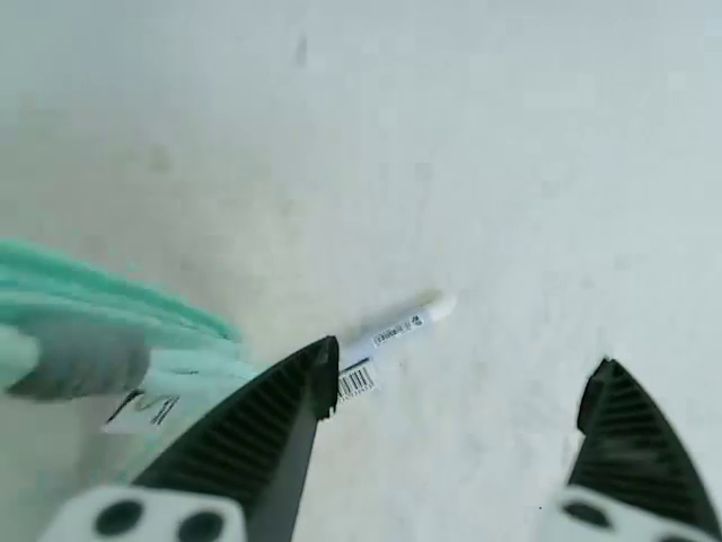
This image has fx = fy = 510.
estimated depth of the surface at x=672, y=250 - 11.7 inches.
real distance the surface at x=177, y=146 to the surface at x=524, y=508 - 11.3 inches.
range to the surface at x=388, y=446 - 11.4 inches.
